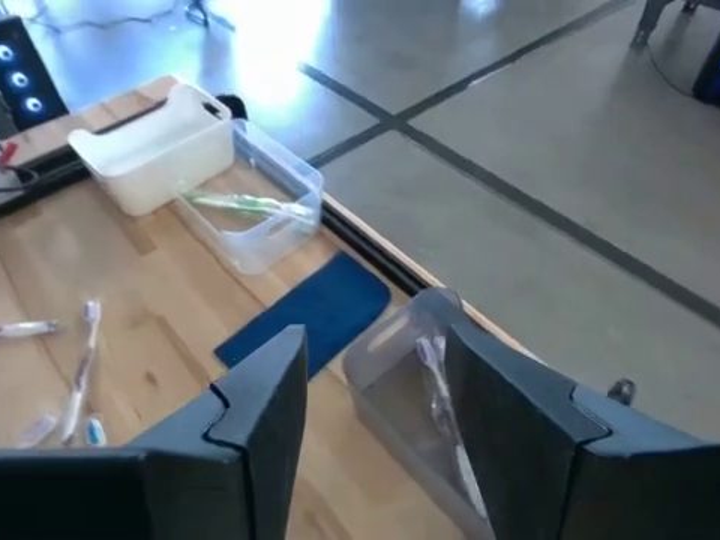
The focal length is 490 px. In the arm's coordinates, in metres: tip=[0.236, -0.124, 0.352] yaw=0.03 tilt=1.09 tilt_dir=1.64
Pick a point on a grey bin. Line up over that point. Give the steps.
Grey bin: at (387, 381)
Going straight down, the gripper lands: below the picture
Error right in the picture ≈ 0.008 m
Error up in the picture ≈ 0.184 m
Picture right, in the arm's axes = (cos(yaw), sin(yaw)) = (cos(0.03), sin(0.03)) = (1.000, 0.030)
Picture up, in the arm's axes = (-sin(yaw), cos(yaw)) = (-0.030, 1.000)
Move = error right × picture right + error up × picture up = 0.008 × (1.000, 0.030) + 0.184 × (-0.030, 1.000) = (0.002, 0.184) m
Goal = tip + move = (0.236, -0.124) + (0.002, 0.184) = (0.238, 0.060) m
Distance to move = √(0.002² + 0.184²) = 0.184 m
Lined up to begin with (within 0.02 m)? 0.184 ≥ 0.02, so no
